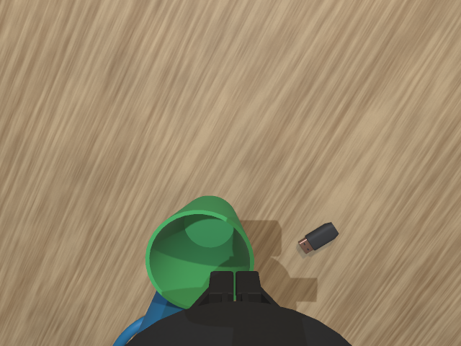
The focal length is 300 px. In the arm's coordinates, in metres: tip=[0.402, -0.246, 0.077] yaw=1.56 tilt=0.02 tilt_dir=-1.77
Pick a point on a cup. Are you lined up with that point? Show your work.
Cup: pixel (197, 249)
Where the gripper would land: (235, 227)
Gap right in the picture ≈ -0.037 m
Gap up in the picture ≈ -0.050 m
Picture right, in the arm's axes = (cos(yaw), sin(yaw)) = (cos(1.56), sin(1.56)) = (0.011, 1.000)
Picture up, in the arm's axes = (-sin(yaw), cos(yaw)) = (-1.000, 0.011)
Move = gap right × picture right + gap up × picture up = -0.037 × (0.011, 1.000) + (-0.050) × (-1.000, 0.011) = (0.050, -0.038) m
New position = tip + move = (0.402, -0.246) + (0.050, -0.038) = (0.452, -0.284) m
Length of the move = √(0.050² + (-0.038)²) = 0.063 m
Lined up (within 0.02 m)? 0.063 ≥ 0.02, so no
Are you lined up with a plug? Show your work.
Plug: pixel (318, 237)
Where the gripper would land: (235, 227)
Gap right in the picture ≈ 0.081 m
Gap up in the picture ≈ -0.038 m
Picture right, in the arm's axes = (cos(yaw), sin(yaw)) = (cos(1.56), sin(1.56)) = (0.011, 1.000)
Picture up, in the arm's axes = (-sin(yaw), cos(yaw)) = (-1.000, 0.011)
Move = gap right × picture right + gap up × picture up = 0.081 × (0.011, 1.000) + (-0.038) × (-1.000, 0.011) = (0.039, 0.081) m
New position = tip + move = (0.402, -0.246) + (0.039, 0.081) = (0.441, -0.165) m
Length of the move = √(0.039² + 0.081²) = 0.090 m
Lined up (within 0.02 m)? 0.090 ≥ 0.02, so no
